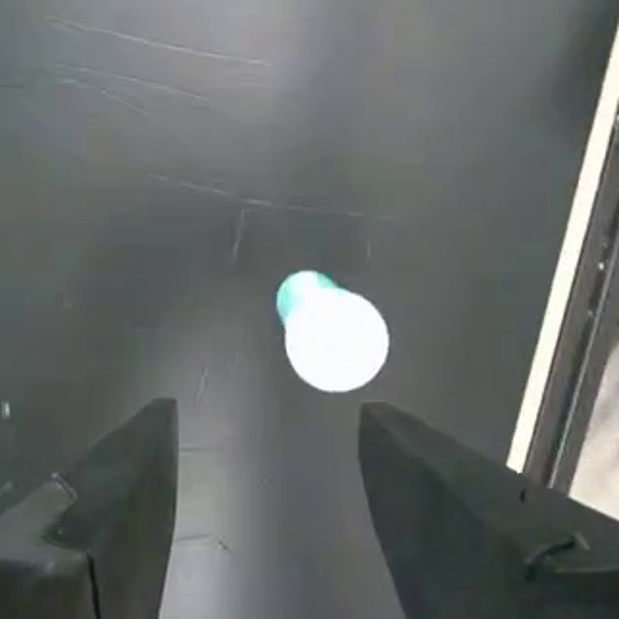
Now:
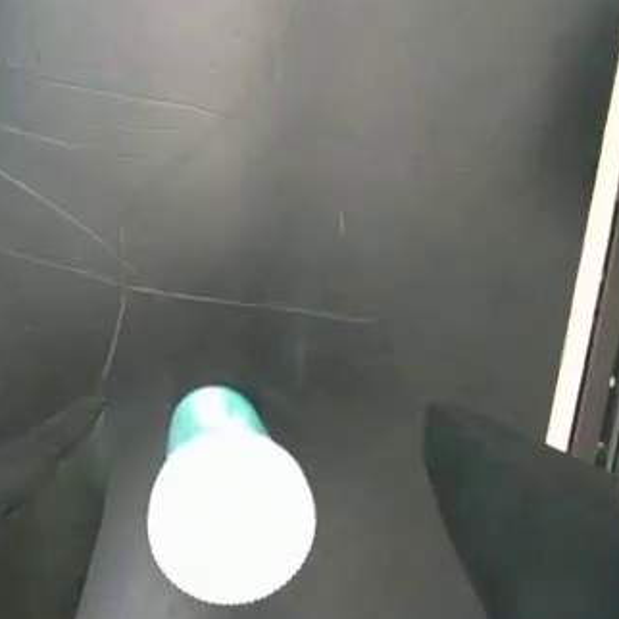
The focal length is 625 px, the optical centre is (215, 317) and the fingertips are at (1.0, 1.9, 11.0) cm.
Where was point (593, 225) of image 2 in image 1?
[592, 146]
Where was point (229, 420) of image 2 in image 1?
[323, 289]
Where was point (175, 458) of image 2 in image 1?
[291, 321]
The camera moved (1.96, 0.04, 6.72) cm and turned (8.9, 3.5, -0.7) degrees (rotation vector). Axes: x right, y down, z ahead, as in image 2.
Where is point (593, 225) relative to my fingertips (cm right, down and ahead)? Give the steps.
In image 1: (592, 146)
Lens distortion: small
With the camera's turn undone = (592, 146) rotated by (-8.9, -3.5, 0.7) degrees = (533, 255)
Shift in x = 533 − 593 = -60 px
Pixels from centre = 533 − 215 = 318 px
Depth = (focal length × move right − pixels from centre × move ahead) / shift = (625 × 1.96 − 318 × 6.72) / (-60) = (1225 − 2136.96) / (-60) = -911.96 / (-60) = 15.2 cm
Right of the camera ≈ 9.3 cm
Down from the camera ≈ -2.3 cm
From the fingertips = (right, down, depth) − fingertips = (9.3, -2.3, 15.2) − (1.0, 1.9, 11.0) = (8.3, -4.2, 4.2) cm
Would closing now pinch that exact spot? no
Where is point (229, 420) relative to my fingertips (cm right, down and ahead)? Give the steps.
In image 1: (323, 289)
Lens distortion: small
With the camera's turn undone = (323, 289) rotated by (-8.9, -3.5, 0.7) degrees = (284, 387)
Shift in x = 284 − 229 = 55 px
Pixels from centre = 284 − 215 = 69 px
Depth = (focal length × move right − pixels from centre × move ahead) / shift = (625 × 1.96 − 69 × 6.72) / 55 = (1225 − 463.68) / 55 = 761.32 / 55 = 13.8 cm
Right of the camera = (x − centre x) × depth / focal length = (229 − 215) × 13.8 / 625 = 0.3 cm
Down from the camera = (y − centre y) × depth / focal length = (420 − 317) × 13.8 / 625 = 2.3 cm
From the fingertips = (right, down, depth) − fingertips = (0.3, 2.3, 13.8) − (1.0, 1.9, 11.0) = (-0.7, 0.4, 2.8) cm
Would closing now pinch that exact spot? no
